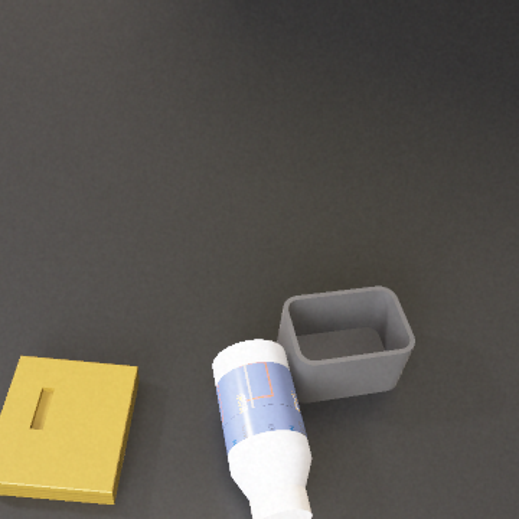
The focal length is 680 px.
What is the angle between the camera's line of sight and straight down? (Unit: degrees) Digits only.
41

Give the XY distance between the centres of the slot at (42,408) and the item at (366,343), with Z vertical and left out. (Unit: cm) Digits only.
18.1

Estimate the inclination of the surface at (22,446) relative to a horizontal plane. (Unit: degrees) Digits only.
0

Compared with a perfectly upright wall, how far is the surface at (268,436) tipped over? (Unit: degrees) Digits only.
84

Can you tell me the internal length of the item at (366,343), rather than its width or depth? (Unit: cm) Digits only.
6.7

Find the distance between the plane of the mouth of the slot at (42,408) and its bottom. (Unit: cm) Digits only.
0.4

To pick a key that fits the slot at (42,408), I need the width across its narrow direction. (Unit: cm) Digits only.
0.7

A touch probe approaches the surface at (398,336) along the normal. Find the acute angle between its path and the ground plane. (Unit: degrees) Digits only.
0

